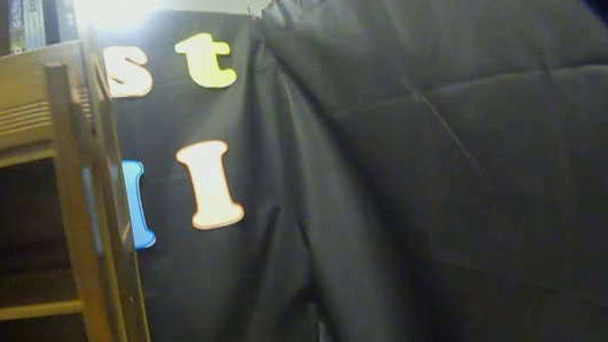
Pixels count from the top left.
Question: Which one is less deep in the scene, the surface at (205, 117) or the surface at (149, 279)?
Answer: the surface at (149, 279)

Question: the camera and the surface at (316, 117) less than 240 cm apart?
Answer: yes

Question: is the surface at (260, 66) closer than 310 cm to the camera
Answer: yes

